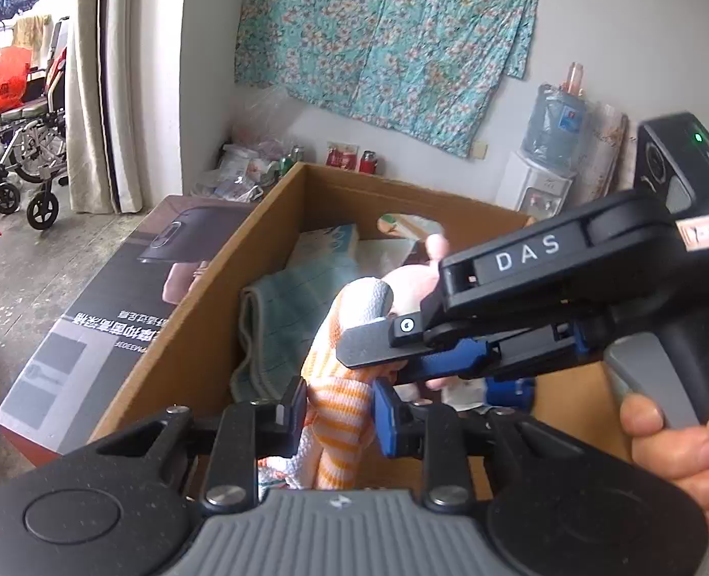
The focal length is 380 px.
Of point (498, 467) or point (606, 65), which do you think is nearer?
point (498, 467)

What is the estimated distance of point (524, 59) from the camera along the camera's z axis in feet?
4.739

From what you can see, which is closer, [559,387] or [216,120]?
[559,387]

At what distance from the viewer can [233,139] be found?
171.9 centimetres

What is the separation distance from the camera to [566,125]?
4.619 ft

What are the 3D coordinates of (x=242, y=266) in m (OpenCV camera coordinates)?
(-0.091, -0.018, 0.301)

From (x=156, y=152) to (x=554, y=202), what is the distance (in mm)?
1780

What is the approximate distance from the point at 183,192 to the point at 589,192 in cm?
191.7

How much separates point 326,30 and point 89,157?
1164 mm

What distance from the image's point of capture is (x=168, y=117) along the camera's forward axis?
1.205 metres

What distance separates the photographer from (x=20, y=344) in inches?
30.41

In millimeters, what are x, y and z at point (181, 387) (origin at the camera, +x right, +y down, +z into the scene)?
(-110, 63, 219)

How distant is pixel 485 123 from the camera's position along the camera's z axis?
1.674m

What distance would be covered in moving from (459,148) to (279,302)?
169.3cm

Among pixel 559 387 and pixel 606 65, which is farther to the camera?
pixel 606 65

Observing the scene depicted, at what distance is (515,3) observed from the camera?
1277 mm

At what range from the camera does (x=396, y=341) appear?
0.141m

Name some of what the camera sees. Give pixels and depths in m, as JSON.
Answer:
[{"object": "open cardboard box", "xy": [214, 316], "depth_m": 0.258}, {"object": "rolled orange-and-white striped towel", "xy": [341, 407], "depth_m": 0.144}]
